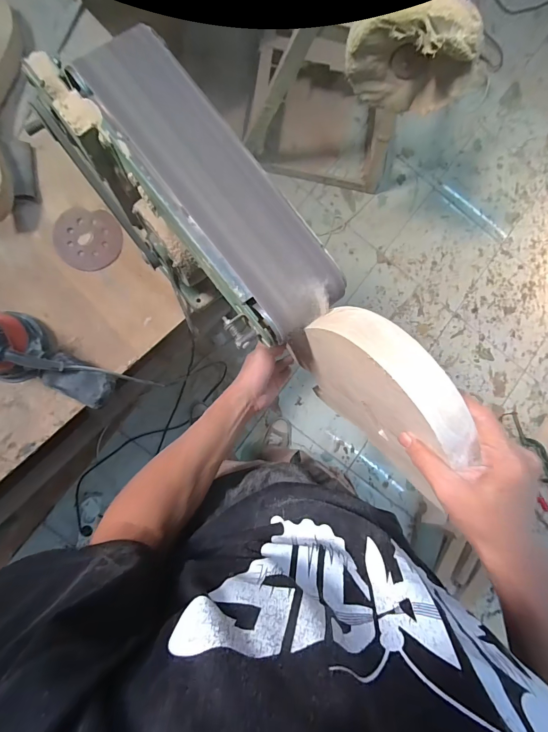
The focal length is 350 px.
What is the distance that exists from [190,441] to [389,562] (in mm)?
254

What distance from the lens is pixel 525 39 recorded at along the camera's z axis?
1620 mm

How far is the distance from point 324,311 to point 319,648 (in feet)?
1.031

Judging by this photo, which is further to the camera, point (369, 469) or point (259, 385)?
point (369, 469)

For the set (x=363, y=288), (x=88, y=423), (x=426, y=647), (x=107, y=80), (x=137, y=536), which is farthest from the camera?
(x=363, y=288)

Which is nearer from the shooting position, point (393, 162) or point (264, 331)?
point (264, 331)

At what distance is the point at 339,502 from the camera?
0.395 metres

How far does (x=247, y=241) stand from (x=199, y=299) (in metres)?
0.258

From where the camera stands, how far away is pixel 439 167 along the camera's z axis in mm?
1507

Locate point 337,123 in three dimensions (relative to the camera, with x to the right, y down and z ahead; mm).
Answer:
(263, -1006, 1468)

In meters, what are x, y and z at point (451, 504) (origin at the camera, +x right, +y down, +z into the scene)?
(0.158, 0.123, 0.315)

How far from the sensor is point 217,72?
143.7cm

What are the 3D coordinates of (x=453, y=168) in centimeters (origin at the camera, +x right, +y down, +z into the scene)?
(77.2, -84.7, 151.7)

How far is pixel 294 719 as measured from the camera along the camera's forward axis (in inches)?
6.01

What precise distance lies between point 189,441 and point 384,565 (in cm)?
25.2

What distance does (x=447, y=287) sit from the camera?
58.04 inches

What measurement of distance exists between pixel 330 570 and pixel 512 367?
1533 millimetres

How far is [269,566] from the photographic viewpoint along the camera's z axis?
0.257 metres

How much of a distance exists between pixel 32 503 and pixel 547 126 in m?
2.494

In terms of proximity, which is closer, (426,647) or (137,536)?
(426,647)

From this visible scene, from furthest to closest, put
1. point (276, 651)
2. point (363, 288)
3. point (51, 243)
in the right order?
point (363, 288) > point (51, 243) > point (276, 651)

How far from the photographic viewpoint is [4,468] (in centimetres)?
59.3

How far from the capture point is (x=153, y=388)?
128.0cm
